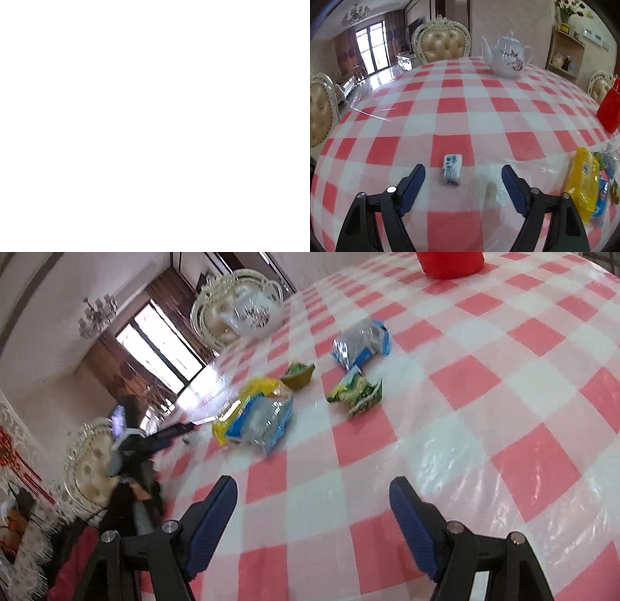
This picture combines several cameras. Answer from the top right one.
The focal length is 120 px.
Estimate the distance from the camera to the small white-and-blue wrapped snack near (451, 170). Answer: about 4.9 in
how wide the small white-and-blue wrapped snack near (451, 170) is? Answer: about 0.8 in
What is the direct line distance between the small white-and-blue wrapped snack near (451, 170) and the red-and-white checked plastic tablecloth near (451, 108)? Answer: about 5.2 in
